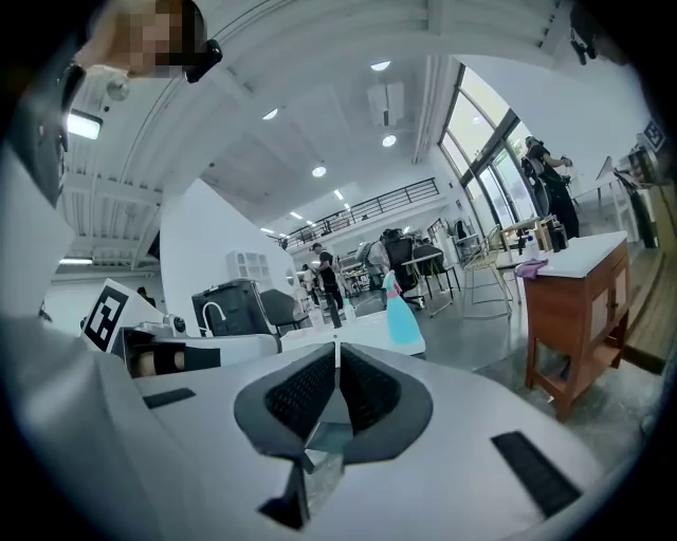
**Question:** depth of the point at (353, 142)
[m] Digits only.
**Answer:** 4.89

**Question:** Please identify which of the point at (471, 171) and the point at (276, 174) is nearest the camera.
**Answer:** point at (471, 171)

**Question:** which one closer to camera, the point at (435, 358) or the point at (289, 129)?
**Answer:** point at (435, 358)

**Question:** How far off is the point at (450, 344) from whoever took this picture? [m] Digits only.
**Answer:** 0.99

